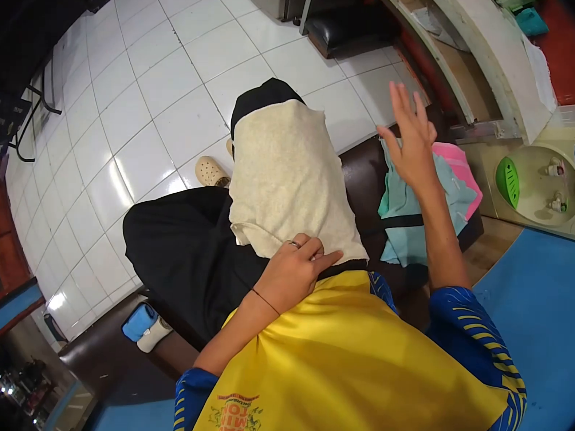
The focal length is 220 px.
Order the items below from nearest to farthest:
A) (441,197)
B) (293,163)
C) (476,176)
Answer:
(441,197)
(293,163)
(476,176)

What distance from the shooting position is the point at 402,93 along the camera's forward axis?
0.27 metres

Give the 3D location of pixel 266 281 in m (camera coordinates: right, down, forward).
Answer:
(-0.029, 0.088, 0.292)

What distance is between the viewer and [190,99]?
88.9cm

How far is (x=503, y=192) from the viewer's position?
44.7 cm

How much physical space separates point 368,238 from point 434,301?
0.21 m

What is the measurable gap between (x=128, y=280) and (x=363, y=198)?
125.4 centimetres

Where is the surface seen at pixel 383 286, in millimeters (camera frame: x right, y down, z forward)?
(170, 126, 358)

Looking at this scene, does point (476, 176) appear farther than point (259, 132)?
Yes

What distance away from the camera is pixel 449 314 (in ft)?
0.69

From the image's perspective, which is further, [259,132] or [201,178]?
[201,178]

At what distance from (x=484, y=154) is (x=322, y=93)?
71.5 cm

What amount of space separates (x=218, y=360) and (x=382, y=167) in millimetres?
466

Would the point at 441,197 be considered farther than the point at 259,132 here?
No

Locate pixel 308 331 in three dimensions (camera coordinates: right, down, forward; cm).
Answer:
(2.6, 14.3, 24.9)

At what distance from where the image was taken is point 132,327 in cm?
43.2

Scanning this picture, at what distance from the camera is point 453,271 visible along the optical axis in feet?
0.83

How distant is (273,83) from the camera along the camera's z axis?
88.3 centimetres

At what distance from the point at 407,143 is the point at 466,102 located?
32.3 centimetres

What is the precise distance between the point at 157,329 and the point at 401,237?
0.61 meters

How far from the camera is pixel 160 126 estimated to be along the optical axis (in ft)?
3.02

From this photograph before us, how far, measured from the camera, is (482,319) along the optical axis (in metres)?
0.17

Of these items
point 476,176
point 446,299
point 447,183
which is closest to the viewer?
point 446,299
